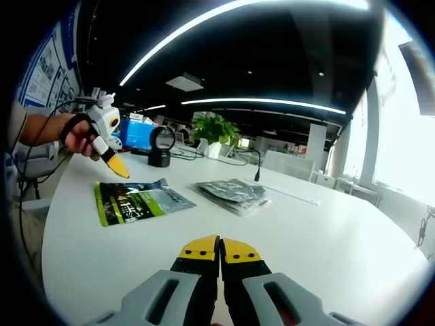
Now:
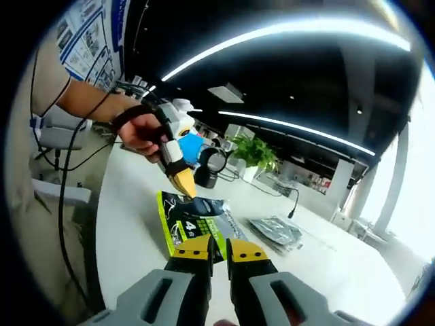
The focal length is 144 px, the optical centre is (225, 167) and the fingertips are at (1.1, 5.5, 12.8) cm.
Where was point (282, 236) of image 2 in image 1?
[239, 194]
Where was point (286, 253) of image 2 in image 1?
[244, 211]
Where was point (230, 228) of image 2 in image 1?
[165, 194]
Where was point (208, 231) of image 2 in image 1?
[139, 199]
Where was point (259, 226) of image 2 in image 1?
[209, 188]
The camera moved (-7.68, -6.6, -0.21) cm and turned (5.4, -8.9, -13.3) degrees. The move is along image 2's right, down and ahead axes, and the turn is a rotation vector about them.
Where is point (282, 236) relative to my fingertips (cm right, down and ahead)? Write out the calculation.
In image 1: (239, 194)
Lens distortion: too large to triangulate
Depth by eye ≈ 29.5 cm
Right of the camera ≈ 13.5 cm
Down from the camera ≈ 16.5 cm
Offset = (right, down, depth) - fingertips = (13.5, 16.5, 29.5) - (1.1, 5.5, 12.8) = (12.4, 11.0, 16.7) cm
Between the fingers? no
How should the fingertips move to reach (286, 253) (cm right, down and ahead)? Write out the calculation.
In image 1: (244, 211)
Lens distortion: too large to triangulate
Depth by eye ≈ 24.5 cm
Right of the camera ≈ 12.9 cm
Down from the camera ≈ 18.3 cm
Offset = (right, down, depth) - fingertips = (12.9, 18.3, 24.5) - (1.1, 5.5, 12.8) = (11.8, 12.8, 11.7) cm
Between the fingers? no
